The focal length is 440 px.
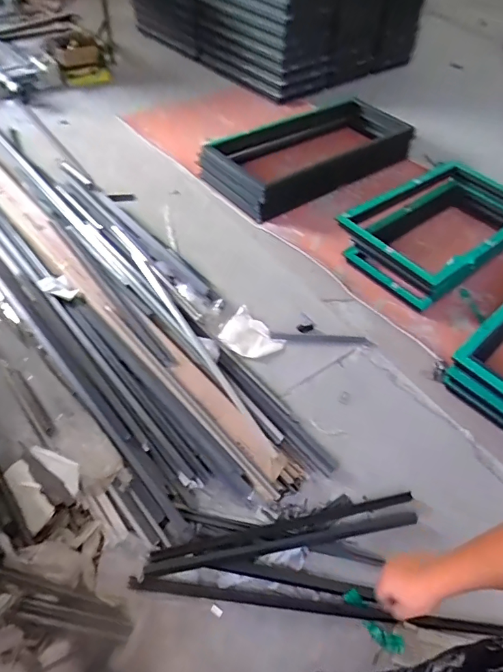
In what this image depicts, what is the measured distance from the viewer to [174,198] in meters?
2.54

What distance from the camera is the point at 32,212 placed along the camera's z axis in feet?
7.42

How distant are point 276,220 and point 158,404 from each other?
1283 mm

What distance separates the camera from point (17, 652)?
1081 millimetres

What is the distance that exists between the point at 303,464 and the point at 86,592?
0.75 m

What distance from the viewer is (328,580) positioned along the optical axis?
127.5cm

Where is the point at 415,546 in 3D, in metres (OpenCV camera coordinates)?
(0.504, 0.646, 1.351)

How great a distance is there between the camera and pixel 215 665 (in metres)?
1.14

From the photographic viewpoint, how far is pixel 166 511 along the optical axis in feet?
4.44

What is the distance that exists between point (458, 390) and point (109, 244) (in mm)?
1692

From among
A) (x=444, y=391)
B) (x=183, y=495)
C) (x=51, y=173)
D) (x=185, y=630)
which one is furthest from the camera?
(x=51, y=173)

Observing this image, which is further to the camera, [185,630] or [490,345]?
[490,345]

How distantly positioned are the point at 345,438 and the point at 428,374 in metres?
0.46

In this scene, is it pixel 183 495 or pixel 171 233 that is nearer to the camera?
pixel 183 495

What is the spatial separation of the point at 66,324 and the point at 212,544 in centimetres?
105.4

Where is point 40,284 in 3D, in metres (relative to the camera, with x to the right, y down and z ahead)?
(-0.940, -0.231, 1.958)

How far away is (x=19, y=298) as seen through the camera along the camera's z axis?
6.276 feet

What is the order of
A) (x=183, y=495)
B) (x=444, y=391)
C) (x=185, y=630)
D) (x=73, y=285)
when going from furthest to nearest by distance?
(x=73, y=285), (x=444, y=391), (x=183, y=495), (x=185, y=630)

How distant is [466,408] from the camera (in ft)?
5.44

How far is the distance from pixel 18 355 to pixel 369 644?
1.52 m

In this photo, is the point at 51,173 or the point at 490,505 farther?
the point at 51,173

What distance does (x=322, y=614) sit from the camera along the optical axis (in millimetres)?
1220

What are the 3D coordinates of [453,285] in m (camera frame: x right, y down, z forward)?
(0.899, -0.225, 1.958)
